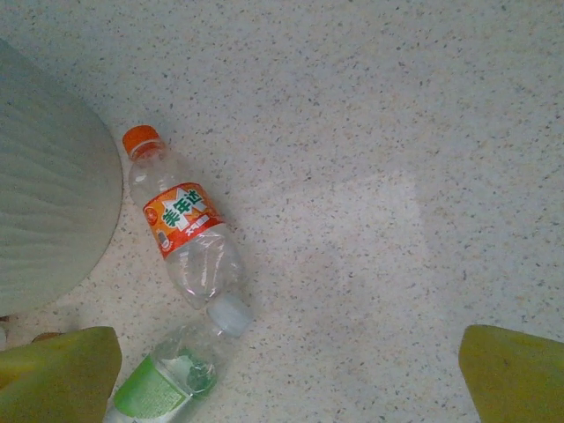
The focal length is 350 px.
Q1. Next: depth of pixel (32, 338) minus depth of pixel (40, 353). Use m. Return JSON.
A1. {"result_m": 0.238}

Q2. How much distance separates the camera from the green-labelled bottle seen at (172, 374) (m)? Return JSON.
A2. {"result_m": 0.238}

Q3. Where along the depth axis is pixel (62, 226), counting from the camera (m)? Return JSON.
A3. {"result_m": 0.245}

